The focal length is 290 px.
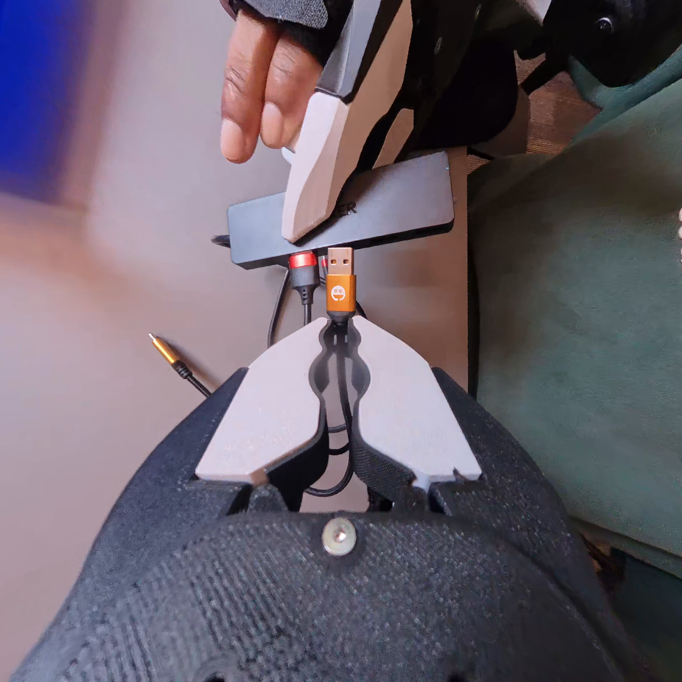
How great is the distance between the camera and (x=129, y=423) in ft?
0.665

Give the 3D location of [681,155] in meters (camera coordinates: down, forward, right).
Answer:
(-0.118, 0.183, 0.217)

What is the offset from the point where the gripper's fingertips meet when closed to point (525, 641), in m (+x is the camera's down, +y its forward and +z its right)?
(0.050, -0.105, 0.026)

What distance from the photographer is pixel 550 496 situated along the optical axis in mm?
60

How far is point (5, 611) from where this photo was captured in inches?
7.43

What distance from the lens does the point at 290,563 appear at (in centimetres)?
4.6

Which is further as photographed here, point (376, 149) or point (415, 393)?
point (376, 149)

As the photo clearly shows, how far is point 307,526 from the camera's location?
51 mm

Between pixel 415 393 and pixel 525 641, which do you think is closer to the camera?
pixel 525 641

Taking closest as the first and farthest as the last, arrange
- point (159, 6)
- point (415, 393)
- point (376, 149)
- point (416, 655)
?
point (416, 655), point (415, 393), point (376, 149), point (159, 6)

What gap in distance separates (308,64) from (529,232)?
0.744 feet

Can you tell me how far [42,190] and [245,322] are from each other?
0.471 feet

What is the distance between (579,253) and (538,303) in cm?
4.5

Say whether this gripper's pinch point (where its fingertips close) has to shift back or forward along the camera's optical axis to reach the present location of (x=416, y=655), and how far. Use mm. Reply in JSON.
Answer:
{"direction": "back", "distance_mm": 106}

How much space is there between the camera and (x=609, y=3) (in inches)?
4.07

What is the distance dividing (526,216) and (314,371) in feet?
0.867

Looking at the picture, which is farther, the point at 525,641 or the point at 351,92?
the point at 351,92

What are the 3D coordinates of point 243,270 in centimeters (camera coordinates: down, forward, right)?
(-5.4, 21.8, -7.5)

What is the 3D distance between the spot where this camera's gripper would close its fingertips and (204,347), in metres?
0.124

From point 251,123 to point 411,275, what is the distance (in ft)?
0.584

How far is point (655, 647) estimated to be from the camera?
35.5 centimetres

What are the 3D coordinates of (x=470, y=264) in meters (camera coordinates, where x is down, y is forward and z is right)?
(-0.079, 0.294, 0.134)

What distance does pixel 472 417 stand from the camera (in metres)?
0.078

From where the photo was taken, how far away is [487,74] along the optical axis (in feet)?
0.808

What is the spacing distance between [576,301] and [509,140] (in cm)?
28.3

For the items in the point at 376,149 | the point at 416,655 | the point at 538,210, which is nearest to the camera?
the point at 416,655

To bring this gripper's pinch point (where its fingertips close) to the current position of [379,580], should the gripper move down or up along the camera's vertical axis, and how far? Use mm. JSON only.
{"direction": "down", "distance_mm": 47}
